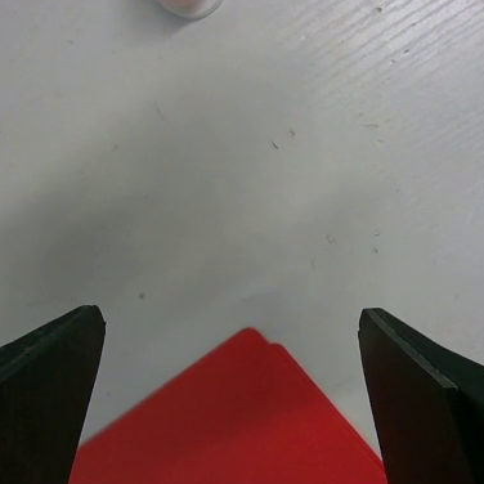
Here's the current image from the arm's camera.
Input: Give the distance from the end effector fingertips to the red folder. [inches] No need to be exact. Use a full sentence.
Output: Right now, the red folder is 5 inches from the gripper tips.
